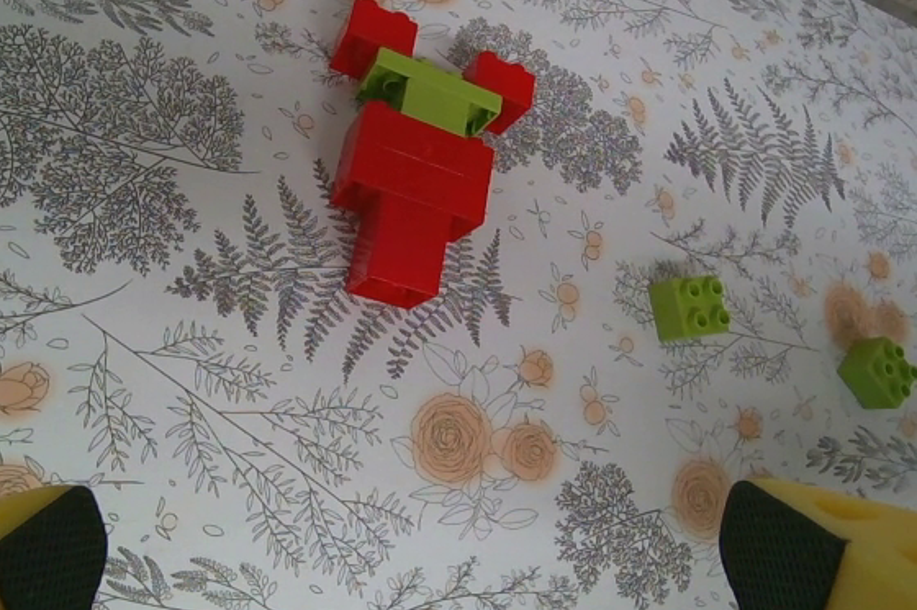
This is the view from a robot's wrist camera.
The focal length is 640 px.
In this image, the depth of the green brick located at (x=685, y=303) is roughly 33.2 centimeters.
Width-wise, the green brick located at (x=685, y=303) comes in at 3.7 centimeters.
